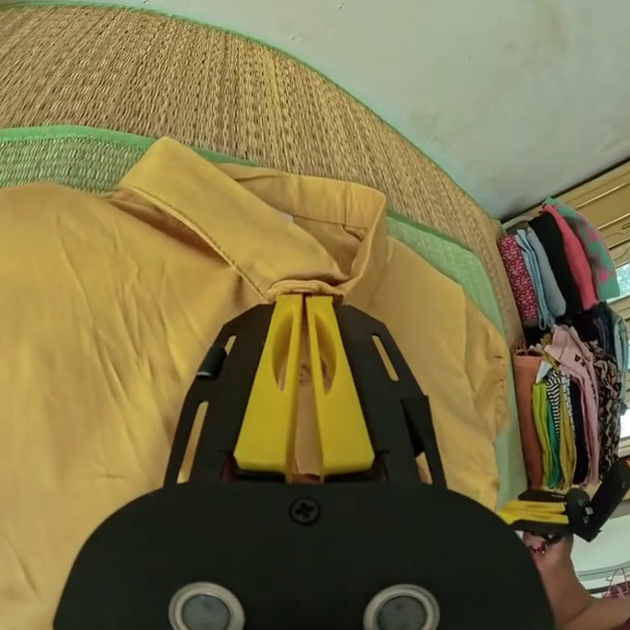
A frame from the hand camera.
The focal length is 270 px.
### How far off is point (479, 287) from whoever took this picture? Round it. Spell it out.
Fifty-four centimetres.

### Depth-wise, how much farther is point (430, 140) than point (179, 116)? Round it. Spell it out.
Forty centimetres.

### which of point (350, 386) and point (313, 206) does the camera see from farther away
Point (313, 206).

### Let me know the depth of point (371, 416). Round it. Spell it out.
Seven centimetres.

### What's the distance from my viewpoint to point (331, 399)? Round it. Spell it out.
Eight centimetres.

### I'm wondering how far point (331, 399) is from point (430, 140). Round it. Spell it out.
Seventy-four centimetres.

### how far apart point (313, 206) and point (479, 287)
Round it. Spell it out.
Forty-eight centimetres.

